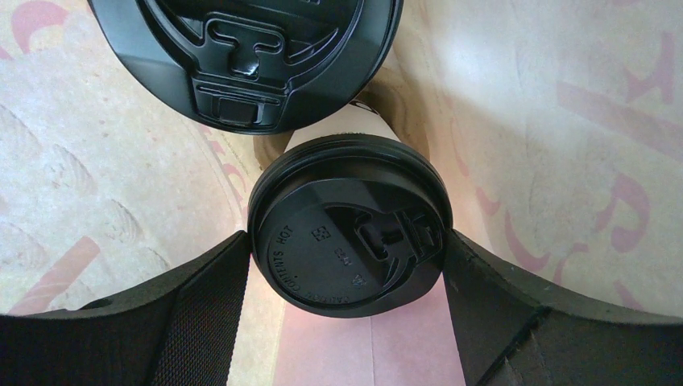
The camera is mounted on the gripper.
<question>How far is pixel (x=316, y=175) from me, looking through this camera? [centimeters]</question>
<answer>Approx. 12.0 cm</answer>
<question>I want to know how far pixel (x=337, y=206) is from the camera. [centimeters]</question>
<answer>Approx. 12.3 cm</answer>
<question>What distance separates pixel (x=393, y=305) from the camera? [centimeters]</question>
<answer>Approx. 15.1 cm</answer>
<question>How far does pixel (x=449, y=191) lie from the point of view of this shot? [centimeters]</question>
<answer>Approx. 27.6 cm</answer>
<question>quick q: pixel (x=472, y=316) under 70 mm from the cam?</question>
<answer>Nope</answer>
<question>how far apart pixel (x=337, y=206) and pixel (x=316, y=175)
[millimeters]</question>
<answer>Approx. 13 mm</answer>
